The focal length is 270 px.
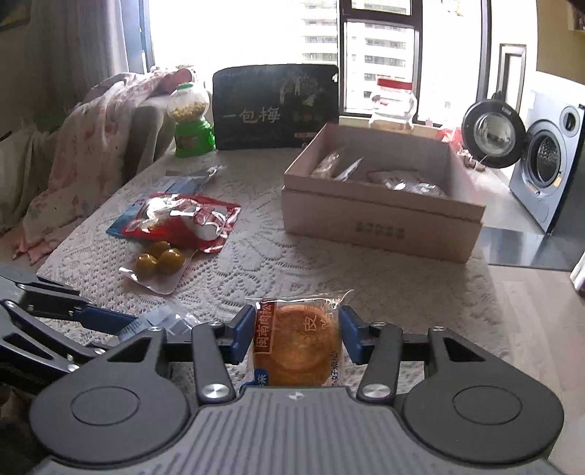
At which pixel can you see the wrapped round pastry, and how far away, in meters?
(298, 347), 0.126 meters

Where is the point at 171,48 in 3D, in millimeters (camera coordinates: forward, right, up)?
(2086, -1295, 2085)

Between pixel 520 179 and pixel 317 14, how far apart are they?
2.156 m

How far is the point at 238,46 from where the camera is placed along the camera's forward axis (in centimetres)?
208.0

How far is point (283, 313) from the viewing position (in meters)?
0.136

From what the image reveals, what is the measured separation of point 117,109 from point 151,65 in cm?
263.1

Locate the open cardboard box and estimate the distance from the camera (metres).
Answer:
(380, 223), 0.249 metres

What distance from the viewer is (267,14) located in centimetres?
184.1

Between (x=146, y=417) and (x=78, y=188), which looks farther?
(x=78, y=188)

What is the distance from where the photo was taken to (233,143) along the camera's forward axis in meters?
0.492

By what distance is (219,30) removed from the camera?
6.469ft

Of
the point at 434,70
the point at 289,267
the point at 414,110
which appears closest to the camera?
the point at 289,267

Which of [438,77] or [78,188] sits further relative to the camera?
[438,77]

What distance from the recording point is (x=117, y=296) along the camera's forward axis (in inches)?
8.75

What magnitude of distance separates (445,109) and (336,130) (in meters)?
2.484

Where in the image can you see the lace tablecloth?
[329,263]

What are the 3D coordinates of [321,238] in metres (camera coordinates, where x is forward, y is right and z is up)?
(0.283, 0.027, 0.008)

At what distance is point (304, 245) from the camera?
275 millimetres

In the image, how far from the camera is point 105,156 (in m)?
0.450

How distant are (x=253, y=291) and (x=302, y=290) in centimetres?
4.2
